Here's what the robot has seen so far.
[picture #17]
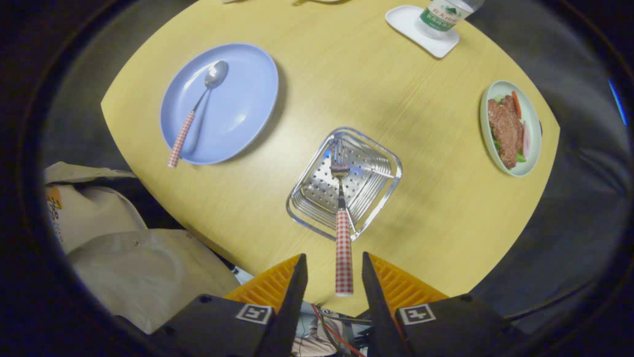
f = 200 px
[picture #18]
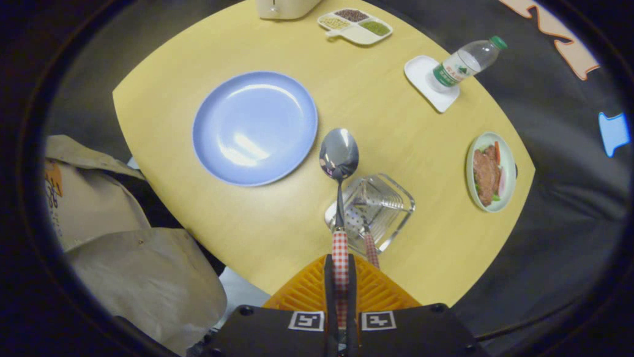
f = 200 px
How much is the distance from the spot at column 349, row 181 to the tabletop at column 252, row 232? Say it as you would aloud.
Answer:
Nineteen centimetres
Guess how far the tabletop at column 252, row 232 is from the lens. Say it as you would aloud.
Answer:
Thirty-two centimetres
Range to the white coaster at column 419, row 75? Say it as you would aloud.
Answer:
Thirty-four centimetres
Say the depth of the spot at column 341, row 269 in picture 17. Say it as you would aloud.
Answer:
Thirteen centimetres
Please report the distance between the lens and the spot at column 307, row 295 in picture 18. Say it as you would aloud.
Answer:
Nine centimetres
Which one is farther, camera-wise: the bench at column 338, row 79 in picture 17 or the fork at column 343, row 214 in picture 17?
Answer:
The bench
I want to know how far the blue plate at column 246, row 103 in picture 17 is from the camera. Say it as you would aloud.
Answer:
Twenty-seven centimetres
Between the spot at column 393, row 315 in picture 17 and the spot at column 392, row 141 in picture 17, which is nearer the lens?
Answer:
The spot at column 393, row 315 in picture 17
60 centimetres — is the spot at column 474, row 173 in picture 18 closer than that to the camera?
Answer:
Yes
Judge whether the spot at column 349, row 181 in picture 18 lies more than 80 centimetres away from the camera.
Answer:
No
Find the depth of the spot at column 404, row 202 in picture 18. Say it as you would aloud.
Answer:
Thirty-three centimetres
